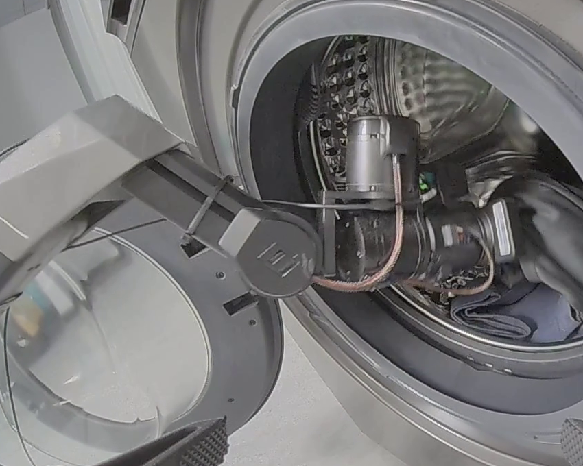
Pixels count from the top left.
how much farther the spot at (299,167) is than the spot at (546,410)	0.157 meters
camera-to-spot at (184,304) distance	0.390 meters
the spot at (84,331) distance from viewpoint	0.407 meters
estimated depth of the spot at (122,421)	0.471 meters
farthest of the spot at (474,18) and the spot at (320,16)	The spot at (320,16)
